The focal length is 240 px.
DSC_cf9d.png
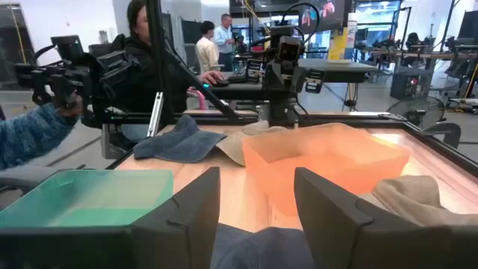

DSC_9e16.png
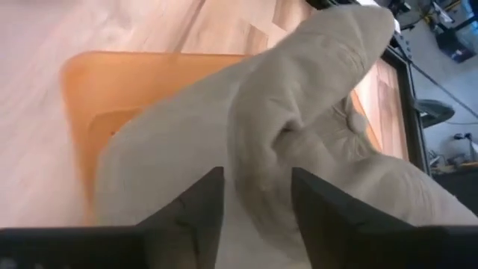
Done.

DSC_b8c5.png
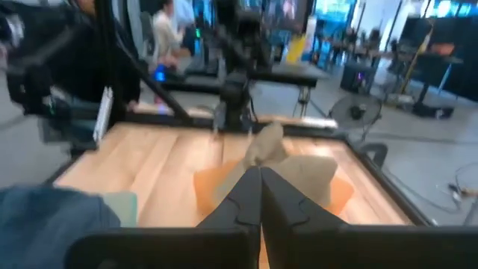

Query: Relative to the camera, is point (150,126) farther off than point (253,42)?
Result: yes
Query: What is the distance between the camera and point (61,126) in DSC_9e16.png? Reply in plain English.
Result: Depth: 17.4 cm.
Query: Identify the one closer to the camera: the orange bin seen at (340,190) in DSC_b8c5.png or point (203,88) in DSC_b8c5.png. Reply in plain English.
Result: The orange bin seen at (340,190) in DSC_b8c5.png is the nearer one.
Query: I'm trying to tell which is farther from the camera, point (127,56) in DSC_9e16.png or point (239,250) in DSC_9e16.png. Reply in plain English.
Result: Point (127,56) in DSC_9e16.png lies farther out.
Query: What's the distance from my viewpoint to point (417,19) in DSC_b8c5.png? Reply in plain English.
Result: Roughly 406.6 cm.
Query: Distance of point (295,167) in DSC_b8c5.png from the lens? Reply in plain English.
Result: 38.2 cm or so.
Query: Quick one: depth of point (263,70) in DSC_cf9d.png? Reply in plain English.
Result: 58.1 cm.
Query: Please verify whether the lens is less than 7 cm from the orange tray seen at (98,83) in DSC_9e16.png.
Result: no
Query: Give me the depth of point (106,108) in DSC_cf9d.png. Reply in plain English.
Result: It's 84.7 cm away.
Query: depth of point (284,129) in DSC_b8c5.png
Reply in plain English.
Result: Close to 79.0 cm.
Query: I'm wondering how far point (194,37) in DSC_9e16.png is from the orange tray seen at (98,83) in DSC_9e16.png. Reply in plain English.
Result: About 14.5 cm.
